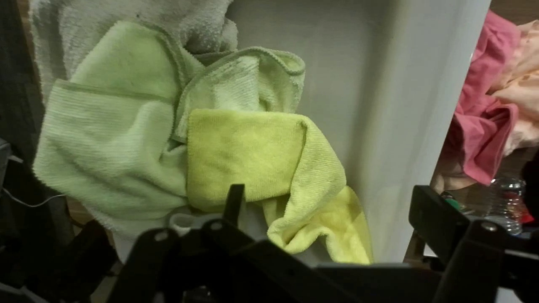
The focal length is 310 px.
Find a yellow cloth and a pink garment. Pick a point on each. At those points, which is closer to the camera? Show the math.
Yellow cloth: pixel (264, 150), depth ≈ 26.5 cm
Pink garment: pixel (483, 120), depth ≈ 47.4 cm
Compare the depths: 26.5 < 47.4
Answer: yellow cloth
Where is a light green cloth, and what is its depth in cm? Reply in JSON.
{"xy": [111, 157], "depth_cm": 23.0}
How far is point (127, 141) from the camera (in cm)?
23.7
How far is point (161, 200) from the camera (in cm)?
27.7
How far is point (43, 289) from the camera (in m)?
2.083
